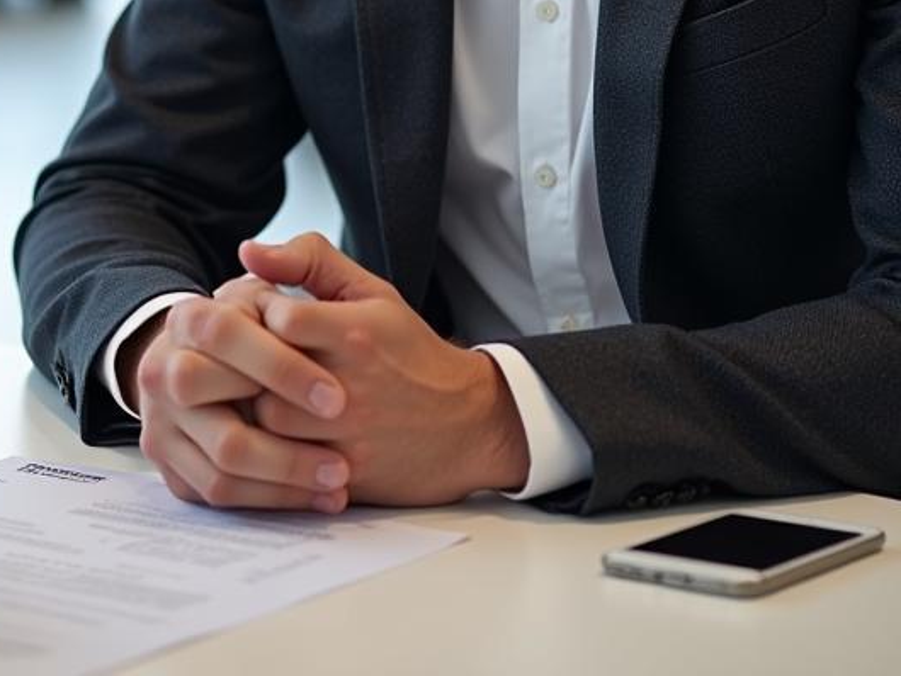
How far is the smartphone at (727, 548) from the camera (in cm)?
252.3
